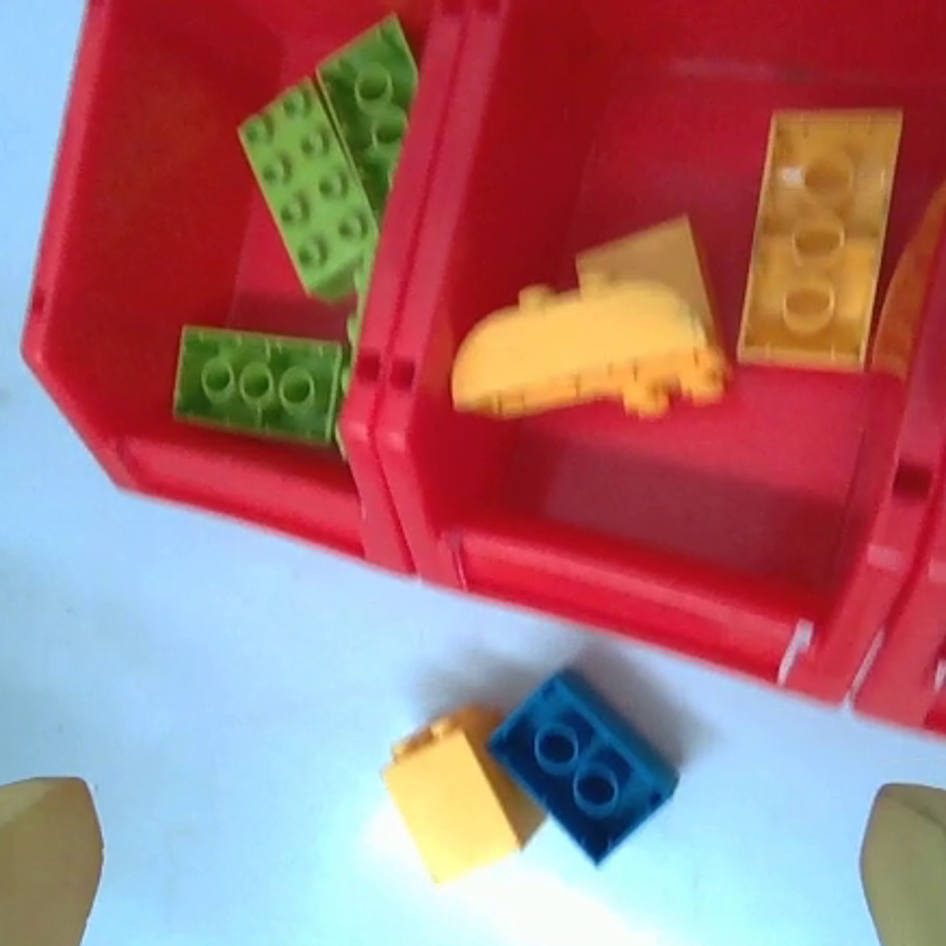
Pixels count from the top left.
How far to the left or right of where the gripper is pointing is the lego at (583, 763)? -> 0.03 m to the right.
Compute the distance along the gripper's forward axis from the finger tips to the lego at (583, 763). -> 0.12 m.
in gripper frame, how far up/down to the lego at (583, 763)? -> 0.11 m down.
